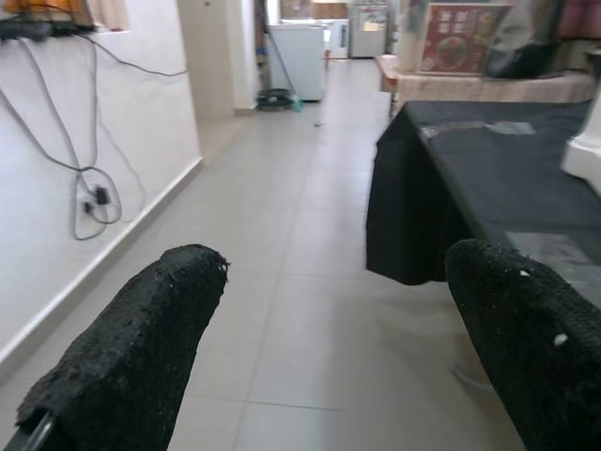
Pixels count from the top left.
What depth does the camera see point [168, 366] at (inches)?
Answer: 2.8 in
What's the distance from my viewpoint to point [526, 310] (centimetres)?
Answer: 7.1 cm
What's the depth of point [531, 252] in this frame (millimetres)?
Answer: 342 mm
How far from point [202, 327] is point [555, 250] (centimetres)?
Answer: 35.8 cm
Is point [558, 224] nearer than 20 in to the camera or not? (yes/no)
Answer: yes
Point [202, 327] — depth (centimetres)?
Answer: 9.1 cm
